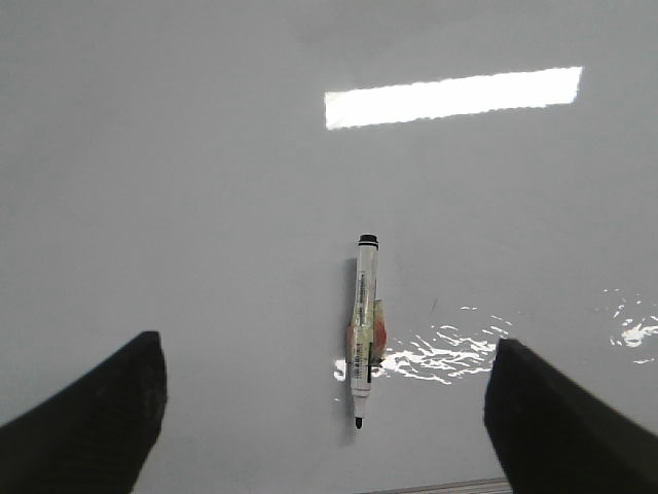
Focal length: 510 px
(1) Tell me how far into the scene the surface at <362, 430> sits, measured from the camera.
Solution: 372 mm.
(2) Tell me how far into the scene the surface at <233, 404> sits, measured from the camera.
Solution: 370 mm.
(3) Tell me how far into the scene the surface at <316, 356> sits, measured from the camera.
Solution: 383 mm.
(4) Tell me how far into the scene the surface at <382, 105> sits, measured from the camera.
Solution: 449 mm.
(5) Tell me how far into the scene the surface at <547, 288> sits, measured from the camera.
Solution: 411 mm.
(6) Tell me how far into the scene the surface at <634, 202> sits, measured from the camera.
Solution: 432 mm.
